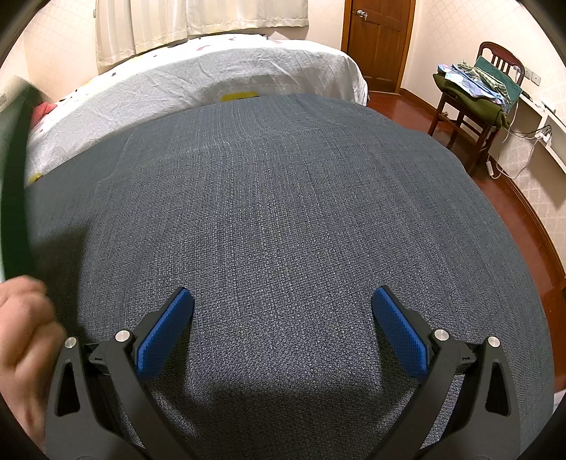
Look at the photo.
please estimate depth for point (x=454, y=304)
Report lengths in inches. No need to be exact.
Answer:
About 4 inches.
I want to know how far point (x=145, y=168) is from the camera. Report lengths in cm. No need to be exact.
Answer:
Close to 19 centimetres.
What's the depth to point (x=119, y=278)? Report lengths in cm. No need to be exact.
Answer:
It's about 12 centimetres away.
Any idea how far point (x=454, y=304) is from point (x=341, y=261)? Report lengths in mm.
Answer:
Close to 86 millimetres.
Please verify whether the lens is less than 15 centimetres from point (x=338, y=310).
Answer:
yep
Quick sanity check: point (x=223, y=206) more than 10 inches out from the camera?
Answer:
nope
